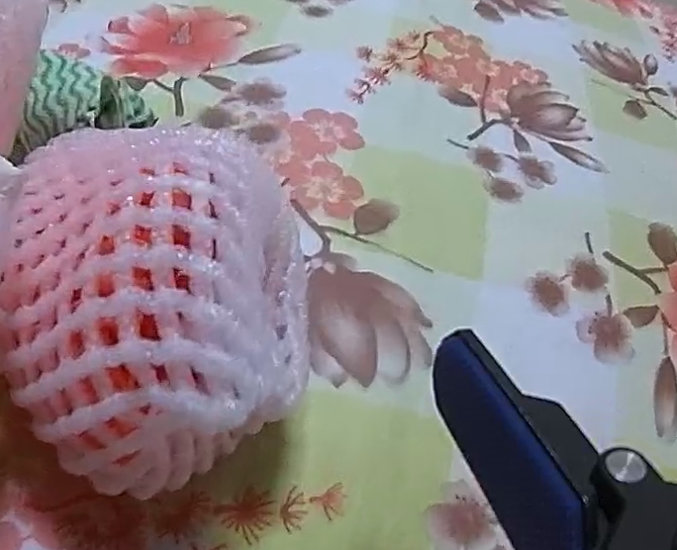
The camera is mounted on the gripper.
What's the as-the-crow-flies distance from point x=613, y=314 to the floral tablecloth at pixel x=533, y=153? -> Somewhere around 3.3 inches.
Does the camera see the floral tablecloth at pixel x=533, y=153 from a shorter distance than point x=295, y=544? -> no
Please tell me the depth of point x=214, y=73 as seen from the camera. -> 10.5 inches, roughly.
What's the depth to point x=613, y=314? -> It's about 8.4 inches away.
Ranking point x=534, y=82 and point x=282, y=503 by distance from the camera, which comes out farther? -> Point x=534, y=82 is more distant.
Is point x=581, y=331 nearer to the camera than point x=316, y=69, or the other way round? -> Looks like point x=581, y=331.
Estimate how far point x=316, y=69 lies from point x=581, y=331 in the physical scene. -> It's about 6.6 inches.
